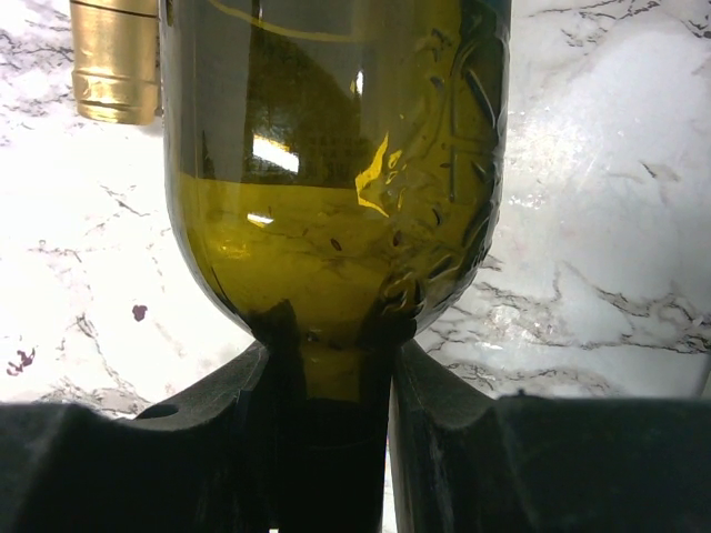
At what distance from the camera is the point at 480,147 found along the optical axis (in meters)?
0.078

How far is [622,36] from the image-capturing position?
15.5 centimetres

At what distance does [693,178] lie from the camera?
0.160 metres

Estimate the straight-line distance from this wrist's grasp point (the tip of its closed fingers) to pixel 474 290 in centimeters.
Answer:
6.5

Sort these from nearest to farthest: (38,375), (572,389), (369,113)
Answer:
(369,113) < (572,389) < (38,375)

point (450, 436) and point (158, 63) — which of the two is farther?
point (158, 63)

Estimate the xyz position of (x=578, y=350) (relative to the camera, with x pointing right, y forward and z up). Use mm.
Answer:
(92, 180, -34)

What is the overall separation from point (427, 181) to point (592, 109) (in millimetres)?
124

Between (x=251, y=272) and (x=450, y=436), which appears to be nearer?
(x=450, y=436)

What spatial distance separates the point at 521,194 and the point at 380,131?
4.70 inches

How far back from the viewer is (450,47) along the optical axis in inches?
2.79

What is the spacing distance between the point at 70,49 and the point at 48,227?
84 millimetres

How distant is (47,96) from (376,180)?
205 millimetres

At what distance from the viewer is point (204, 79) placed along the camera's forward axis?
70 mm

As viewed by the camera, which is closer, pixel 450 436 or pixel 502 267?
pixel 450 436

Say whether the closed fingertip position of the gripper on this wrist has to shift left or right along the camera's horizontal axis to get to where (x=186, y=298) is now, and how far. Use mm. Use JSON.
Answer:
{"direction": "left", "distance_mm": 77}

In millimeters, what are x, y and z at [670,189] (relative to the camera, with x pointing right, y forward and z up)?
(117, 162, 30)

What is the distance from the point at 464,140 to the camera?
76mm

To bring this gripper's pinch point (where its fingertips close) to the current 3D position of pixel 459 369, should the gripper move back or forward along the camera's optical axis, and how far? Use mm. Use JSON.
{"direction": "forward", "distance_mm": 42}

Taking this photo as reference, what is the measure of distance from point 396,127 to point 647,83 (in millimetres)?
139

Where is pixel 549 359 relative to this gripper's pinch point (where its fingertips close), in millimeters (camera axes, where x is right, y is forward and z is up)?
(86, 34, -18)

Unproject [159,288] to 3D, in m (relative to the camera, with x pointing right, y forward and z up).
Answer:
(-0.096, 0.209, -0.009)

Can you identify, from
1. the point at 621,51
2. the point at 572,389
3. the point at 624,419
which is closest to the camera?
the point at 624,419

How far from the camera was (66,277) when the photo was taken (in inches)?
8.54

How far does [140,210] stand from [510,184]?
6.49 inches

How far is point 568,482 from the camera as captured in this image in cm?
3.0

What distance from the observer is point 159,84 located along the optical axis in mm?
173
